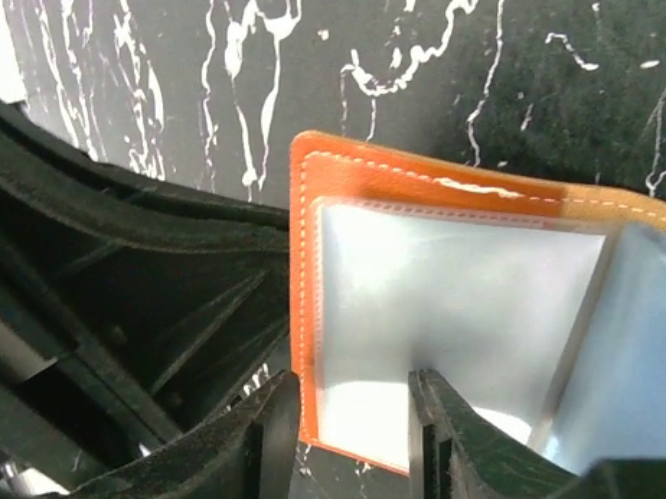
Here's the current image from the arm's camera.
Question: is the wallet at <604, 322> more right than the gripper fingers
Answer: Yes.

